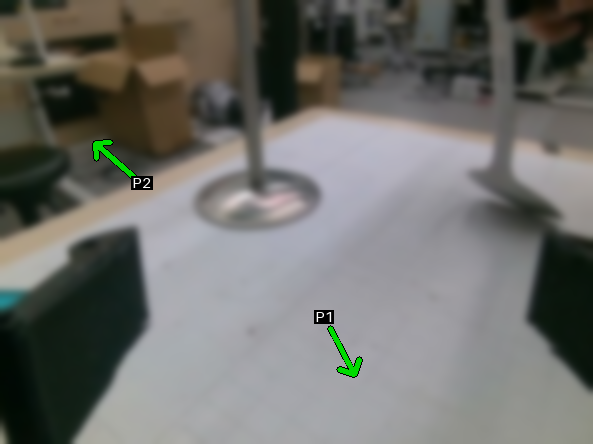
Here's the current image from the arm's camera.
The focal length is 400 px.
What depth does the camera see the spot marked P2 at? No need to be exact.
2.5 m
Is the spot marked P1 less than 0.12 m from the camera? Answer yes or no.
no
